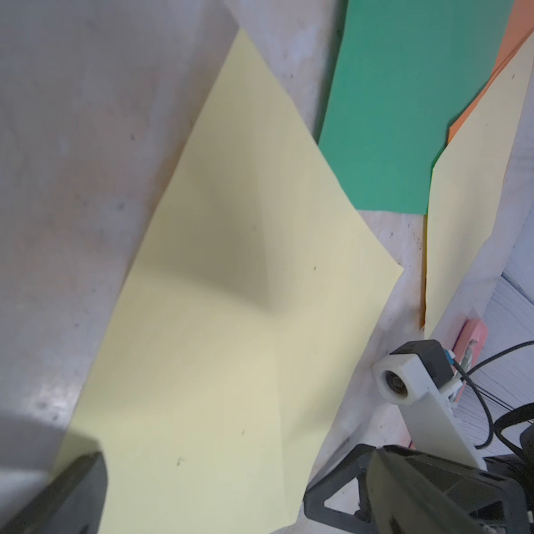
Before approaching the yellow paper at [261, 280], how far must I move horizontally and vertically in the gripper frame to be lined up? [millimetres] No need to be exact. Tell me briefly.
Go 13 mm to the right and 39 mm up.
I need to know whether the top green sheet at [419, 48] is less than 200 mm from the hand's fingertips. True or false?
True.
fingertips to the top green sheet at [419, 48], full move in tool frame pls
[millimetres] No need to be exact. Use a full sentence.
Move 83 mm to the right, 114 mm up and 97 mm forward.
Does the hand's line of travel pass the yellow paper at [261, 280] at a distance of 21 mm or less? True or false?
False.
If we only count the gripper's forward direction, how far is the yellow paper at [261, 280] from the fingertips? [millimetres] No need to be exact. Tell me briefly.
About 38 mm.
